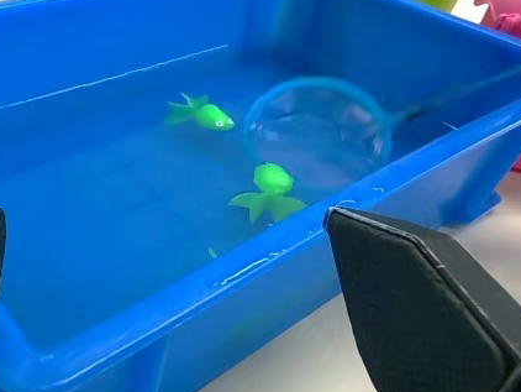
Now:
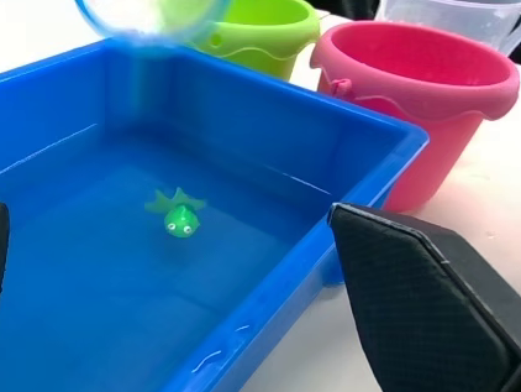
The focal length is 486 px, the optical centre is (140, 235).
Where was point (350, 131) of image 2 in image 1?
[506, 71]
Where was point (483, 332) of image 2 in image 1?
on the gripper
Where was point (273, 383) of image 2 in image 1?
hidden
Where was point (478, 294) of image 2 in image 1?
on the gripper
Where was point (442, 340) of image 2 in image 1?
on the gripper
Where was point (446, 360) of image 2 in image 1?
on the gripper
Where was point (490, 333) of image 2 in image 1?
on the gripper
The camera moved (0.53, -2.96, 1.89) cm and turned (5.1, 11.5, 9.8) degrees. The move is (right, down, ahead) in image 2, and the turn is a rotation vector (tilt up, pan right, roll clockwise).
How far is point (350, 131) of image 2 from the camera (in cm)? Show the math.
Match in image 1: (506, 71)
Lens distortion: too large to triangulate
Depth by eye ≈ 26.6 cm
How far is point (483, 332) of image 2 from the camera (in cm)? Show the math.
Match in image 1: it moves with the camera, so can't triangulate
Depth by eye ≈ 6.0 cm
